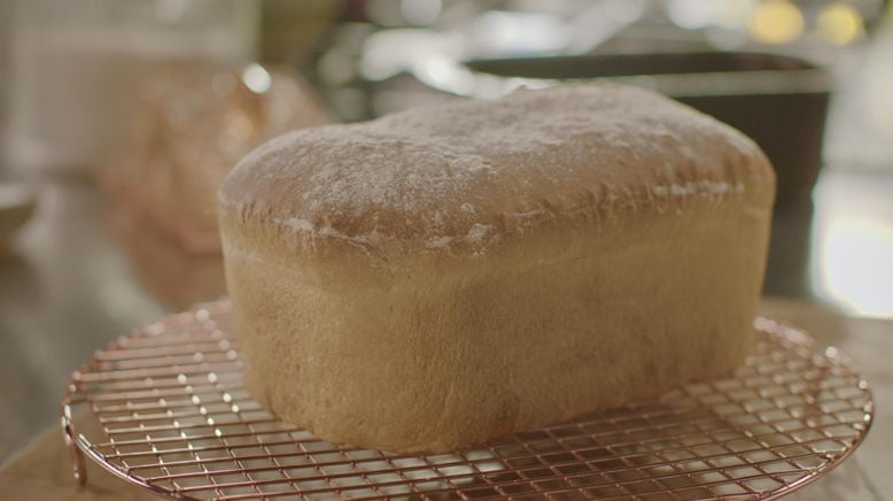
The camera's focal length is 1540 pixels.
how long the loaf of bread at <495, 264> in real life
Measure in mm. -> It measures roughly 210 mm.
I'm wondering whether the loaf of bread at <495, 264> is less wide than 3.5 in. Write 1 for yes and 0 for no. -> 0
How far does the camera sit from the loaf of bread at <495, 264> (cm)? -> The loaf of bread at <495, 264> sits about 57.6 cm away.
